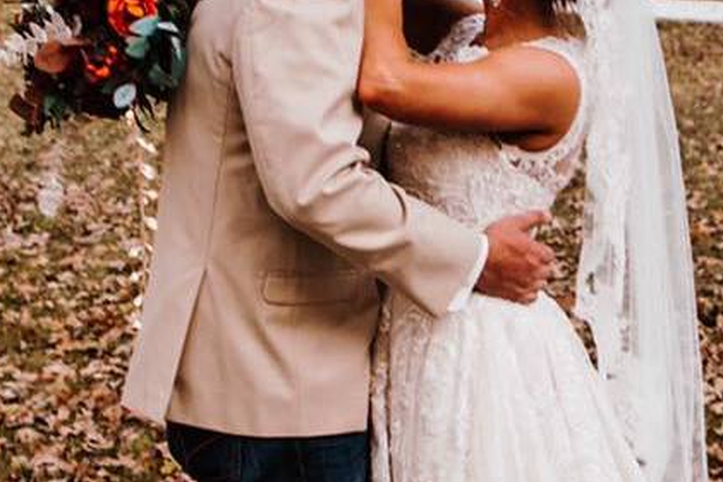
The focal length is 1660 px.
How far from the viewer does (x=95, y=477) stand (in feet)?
23.3

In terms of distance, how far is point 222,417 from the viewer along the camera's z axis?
3.20 meters

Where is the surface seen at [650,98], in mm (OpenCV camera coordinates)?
(639, -316, 3641)

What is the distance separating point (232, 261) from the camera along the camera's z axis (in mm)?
3173

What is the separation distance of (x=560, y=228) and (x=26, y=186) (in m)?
4.46

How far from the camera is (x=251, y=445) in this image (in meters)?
3.21

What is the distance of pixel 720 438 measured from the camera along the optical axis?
7.13m

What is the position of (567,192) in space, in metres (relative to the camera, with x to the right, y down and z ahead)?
(1.61, -0.37, 12.89)

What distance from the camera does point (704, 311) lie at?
29.8 ft

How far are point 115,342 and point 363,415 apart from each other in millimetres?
5942

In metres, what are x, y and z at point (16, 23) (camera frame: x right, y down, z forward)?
(-0.68, -0.43, 3.35)

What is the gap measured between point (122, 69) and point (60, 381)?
216 inches

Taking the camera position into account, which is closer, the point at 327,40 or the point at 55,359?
the point at 327,40

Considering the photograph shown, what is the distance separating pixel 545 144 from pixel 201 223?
0.72m

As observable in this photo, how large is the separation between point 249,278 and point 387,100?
0.43 meters

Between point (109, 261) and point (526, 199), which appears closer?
point (526, 199)

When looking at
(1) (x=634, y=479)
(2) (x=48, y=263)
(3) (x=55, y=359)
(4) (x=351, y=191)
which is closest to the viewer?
(4) (x=351, y=191)

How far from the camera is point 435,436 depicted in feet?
10.9

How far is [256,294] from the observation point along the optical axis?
318 centimetres

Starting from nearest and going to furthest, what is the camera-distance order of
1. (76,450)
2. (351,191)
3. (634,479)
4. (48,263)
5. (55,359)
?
1. (351,191)
2. (634,479)
3. (76,450)
4. (55,359)
5. (48,263)

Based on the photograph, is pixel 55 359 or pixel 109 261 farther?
pixel 109 261

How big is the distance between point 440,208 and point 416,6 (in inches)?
22.0

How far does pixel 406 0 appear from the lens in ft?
11.9
